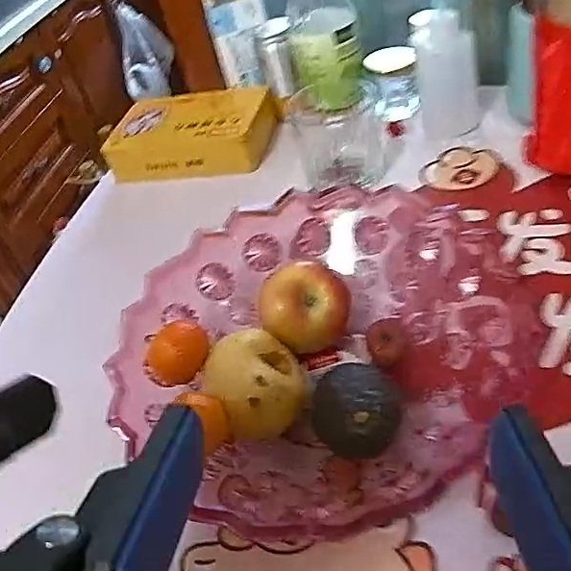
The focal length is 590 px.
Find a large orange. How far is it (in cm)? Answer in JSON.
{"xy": [176, 353], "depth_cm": 36.2}
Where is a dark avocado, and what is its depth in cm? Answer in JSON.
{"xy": [357, 409], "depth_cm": 31.6}
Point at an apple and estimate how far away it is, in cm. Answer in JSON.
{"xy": [304, 300], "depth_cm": 39.5}
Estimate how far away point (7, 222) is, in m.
1.293
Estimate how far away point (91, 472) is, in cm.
38.5
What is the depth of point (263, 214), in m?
0.457
